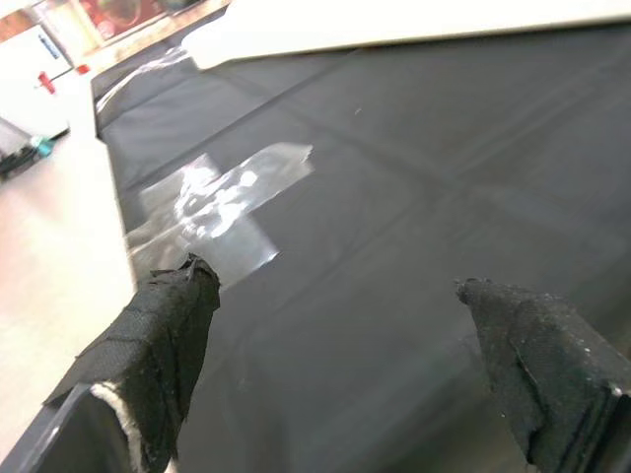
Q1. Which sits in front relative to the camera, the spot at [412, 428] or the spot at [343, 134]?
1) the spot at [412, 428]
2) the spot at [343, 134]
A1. 1

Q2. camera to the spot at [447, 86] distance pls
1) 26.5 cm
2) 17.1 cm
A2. 1

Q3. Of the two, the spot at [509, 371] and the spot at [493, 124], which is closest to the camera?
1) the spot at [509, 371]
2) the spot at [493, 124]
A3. 1

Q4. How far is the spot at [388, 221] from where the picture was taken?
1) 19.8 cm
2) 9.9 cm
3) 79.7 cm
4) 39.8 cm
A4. 1

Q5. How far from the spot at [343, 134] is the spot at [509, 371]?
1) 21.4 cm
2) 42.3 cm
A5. 1

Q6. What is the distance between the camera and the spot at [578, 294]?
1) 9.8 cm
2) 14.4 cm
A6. 2

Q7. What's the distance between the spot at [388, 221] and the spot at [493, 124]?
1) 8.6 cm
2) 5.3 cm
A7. 1

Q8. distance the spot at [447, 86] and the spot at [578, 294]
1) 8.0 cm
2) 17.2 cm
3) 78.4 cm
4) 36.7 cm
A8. 2

